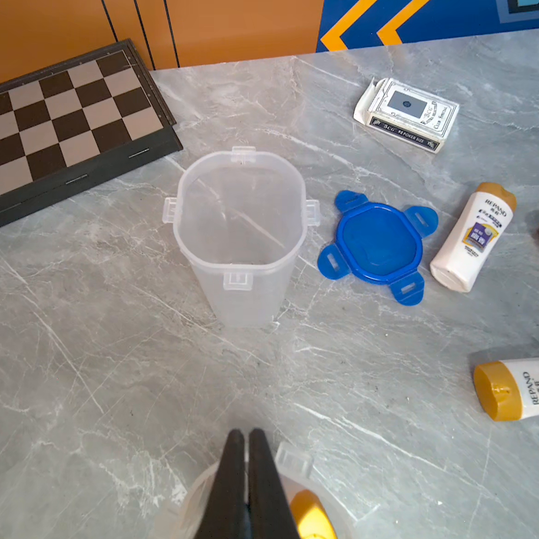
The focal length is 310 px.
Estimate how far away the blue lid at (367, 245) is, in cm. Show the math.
Real size: about 8.6 cm
Opposite edges: (335, 238), (422, 257)
Size in pixels = sqrt((422 - 335)^2 + (257 - 238)^2) = 89 px
Depth = focal length * real size / size in pixels = 310 * 8.6 / 89 = 30.0 cm
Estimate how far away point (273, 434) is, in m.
0.255
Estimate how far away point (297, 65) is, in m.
0.428
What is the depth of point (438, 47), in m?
0.437
